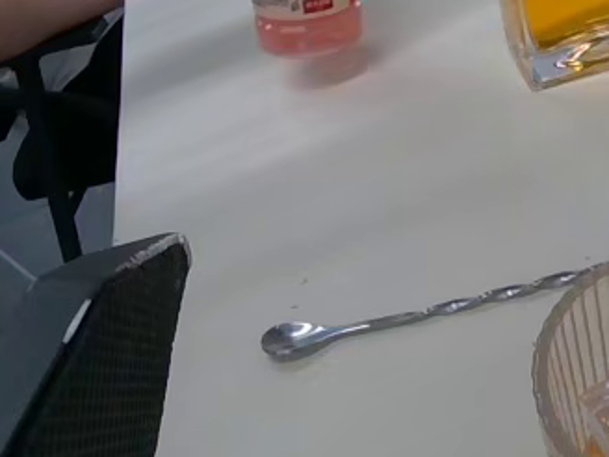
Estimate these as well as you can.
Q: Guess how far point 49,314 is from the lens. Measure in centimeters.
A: 7.2 cm.
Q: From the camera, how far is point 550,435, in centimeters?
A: 13.8 cm.
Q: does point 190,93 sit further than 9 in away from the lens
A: Yep.
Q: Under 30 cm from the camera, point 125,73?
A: Nope.
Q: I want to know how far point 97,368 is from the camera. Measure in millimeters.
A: 73 mm.
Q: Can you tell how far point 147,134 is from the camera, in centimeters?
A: 44.9 cm.
